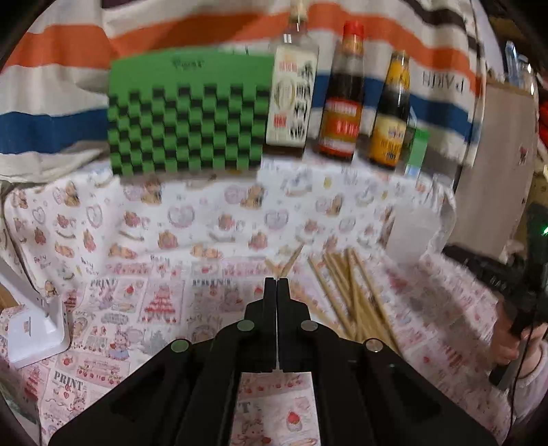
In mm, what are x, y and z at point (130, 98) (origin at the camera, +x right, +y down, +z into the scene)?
(-142, -130, 144)

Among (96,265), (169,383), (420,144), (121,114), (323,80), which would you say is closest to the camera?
(169,383)

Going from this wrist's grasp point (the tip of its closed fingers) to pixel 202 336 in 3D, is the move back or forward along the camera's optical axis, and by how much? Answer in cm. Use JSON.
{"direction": "forward", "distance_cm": 6.5}

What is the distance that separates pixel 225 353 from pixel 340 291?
248mm

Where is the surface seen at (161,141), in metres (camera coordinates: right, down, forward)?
(-0.114, -0.090, 0.182)

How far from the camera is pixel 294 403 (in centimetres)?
14.1

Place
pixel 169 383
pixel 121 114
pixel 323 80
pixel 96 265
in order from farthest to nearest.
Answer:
pixel 323 80
pixel 96 265
pixel 121 114
pixel 169 383

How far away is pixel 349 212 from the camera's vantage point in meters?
0.341

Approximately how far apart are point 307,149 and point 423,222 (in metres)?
0.240

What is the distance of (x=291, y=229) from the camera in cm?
32.3

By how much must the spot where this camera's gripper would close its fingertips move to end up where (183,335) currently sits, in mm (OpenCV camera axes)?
(-96, 80, 60)

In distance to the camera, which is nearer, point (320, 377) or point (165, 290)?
point (320, 377)

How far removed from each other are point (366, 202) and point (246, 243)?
21.6cm

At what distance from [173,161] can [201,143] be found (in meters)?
0.036

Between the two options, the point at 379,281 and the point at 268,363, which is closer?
the point at 268,363

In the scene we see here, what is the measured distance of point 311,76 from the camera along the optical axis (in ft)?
0.752

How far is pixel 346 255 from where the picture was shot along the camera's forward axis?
356 mm

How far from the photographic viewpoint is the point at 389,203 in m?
0.358

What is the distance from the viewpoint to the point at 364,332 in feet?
0.700

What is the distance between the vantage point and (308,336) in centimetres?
7.1

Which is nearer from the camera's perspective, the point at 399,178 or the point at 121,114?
the point at 121,114

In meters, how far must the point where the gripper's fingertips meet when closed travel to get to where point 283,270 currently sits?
0.179

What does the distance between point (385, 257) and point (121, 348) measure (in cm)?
44.1

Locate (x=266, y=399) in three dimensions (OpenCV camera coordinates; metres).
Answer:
(-0.006, 0.152, 0.143)

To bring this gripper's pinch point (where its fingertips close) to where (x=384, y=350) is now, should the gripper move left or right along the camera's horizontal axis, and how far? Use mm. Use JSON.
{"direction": "right", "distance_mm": 40}

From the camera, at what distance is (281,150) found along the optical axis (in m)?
0.284
